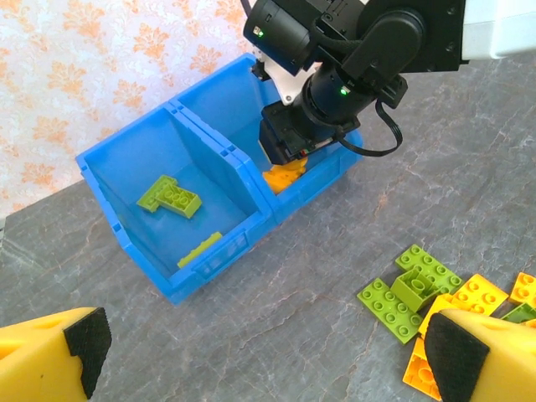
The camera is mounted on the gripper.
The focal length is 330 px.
With x increasing rightward, is the step dx from the image centre to the lime green brick near (x=147, y=201) positive? Return JSON. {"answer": "no"}
After turning this image a quarter turn clockwise, is the orange brick near (x=523, y=292) below or above the lime green brick near (x=147, y=201)? Return JSON. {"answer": "below"}
With the camera held level facing north, which way from centre lies the orange brick near (x=523, y=292), west or east? Return JSON. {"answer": "east"}
Scrolling through this picture from its upper end, which of the orange brick near (x=523, y=292) or the lime green brick near (x=147, y=201) do you come across first? Return JSON. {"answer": "the lime green brick"}
If the screen darkens row by row starting at the top, which of the lime green brick near (x=147, y=201) or the orange brick near (x=523, y=292) goes dark first? Return JSON. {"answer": "the lime green brick"}
